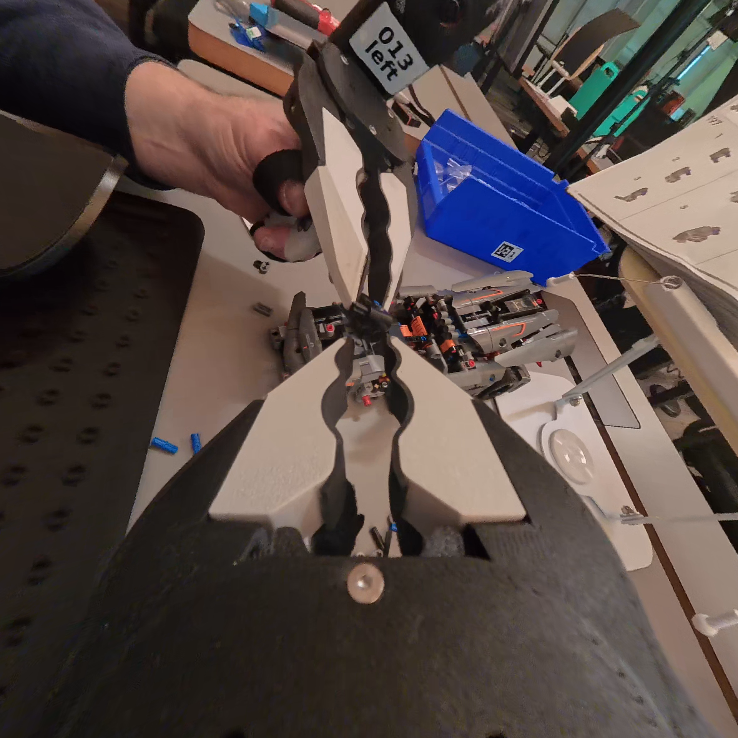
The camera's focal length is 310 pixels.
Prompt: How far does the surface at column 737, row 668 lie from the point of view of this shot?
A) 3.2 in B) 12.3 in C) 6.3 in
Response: B

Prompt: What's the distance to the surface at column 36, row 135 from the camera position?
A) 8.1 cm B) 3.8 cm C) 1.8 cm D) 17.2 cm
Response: D

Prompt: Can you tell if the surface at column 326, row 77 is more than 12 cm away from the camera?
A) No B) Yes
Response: B

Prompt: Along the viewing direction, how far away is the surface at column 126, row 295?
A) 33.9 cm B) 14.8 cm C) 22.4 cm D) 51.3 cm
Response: C

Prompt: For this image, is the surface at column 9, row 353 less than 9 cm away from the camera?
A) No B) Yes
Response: A

